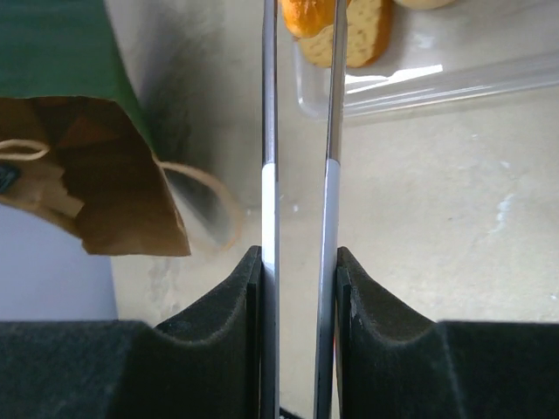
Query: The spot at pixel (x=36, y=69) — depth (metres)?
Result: The depth of the spot at pixel (x=36, y=69) is 0.315 meters.
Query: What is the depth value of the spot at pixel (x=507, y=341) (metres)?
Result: The spot at pixel (x=507, y=341) is at a depth of 0.032 meters.
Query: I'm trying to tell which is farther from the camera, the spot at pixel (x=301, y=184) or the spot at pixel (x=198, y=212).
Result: In this photo, of the spot at pixel (x=301, y=184) and the spot at pixel (x=198, y=212), the more distant one is the spot at pixel (x=198, y=212).
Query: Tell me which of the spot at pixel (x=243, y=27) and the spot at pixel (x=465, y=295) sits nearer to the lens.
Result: Depth-wise, of the spot at pixel (x=243, y=27) and the spot at pixel (x=465, y=295), the nearer is the spot at pixel (x=465, y=295).
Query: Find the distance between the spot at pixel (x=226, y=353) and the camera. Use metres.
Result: The z-distance from the camera to the spot at pixel (x=226, y=353) is 0.061 meters.
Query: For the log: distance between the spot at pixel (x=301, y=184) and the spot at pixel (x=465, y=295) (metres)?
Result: The distance separating the spot at pixel (x=301, y=184) and the spot at pixel (x=465, y=295) is roughly 0.174 meters.
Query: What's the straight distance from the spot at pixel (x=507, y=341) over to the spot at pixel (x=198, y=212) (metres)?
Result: As the crow flies, the spot at pixel (x=507, y=341) to the spot at pixel (x=198, y=212) is 0.480 meters.
